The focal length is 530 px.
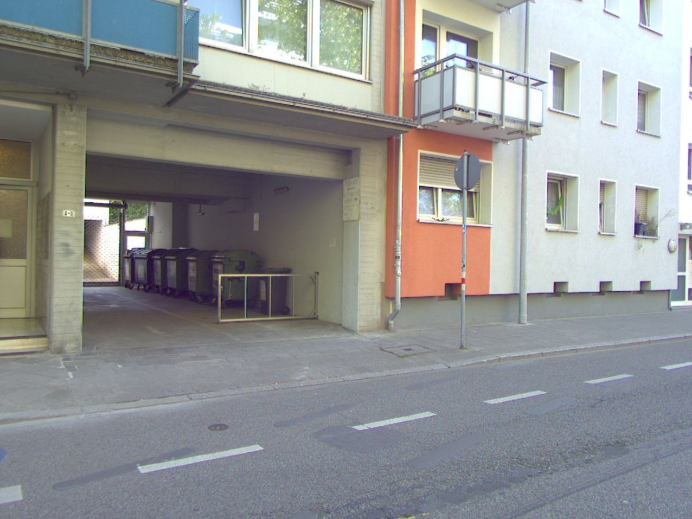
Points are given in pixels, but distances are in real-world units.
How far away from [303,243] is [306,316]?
1716mm

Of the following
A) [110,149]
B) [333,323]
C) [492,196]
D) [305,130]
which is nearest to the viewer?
[110,149]

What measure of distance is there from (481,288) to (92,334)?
7.89 meters

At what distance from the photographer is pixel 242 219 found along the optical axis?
48.2 ft

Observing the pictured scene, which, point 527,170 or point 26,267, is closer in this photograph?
point 26,267

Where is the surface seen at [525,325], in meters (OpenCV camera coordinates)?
(3.74, 1.32, 11.63)

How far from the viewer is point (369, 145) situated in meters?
10.2

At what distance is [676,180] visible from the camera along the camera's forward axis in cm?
1674

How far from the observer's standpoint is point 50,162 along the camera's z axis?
7100 millimetres

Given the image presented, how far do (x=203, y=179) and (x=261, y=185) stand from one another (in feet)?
4.96

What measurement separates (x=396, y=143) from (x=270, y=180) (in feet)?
13.7

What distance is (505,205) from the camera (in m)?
12.3

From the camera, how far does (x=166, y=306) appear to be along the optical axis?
488 inches

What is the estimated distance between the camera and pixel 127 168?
491 inches

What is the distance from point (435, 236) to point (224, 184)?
5992mm

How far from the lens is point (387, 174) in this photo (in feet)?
33.9

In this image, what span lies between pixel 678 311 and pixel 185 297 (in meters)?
13.7

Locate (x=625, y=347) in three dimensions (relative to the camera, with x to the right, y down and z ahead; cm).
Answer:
(489, 149, 991)

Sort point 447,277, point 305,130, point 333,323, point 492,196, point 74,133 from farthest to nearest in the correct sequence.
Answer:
point 492,196
point 447,277
point 333,323
point 305,130
point 74,133

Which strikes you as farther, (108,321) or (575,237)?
(575,237)

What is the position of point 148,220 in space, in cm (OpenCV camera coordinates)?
(-787, -149, 2059)

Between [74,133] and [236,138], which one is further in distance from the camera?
[236,138]

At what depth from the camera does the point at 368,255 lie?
1027 centimetres
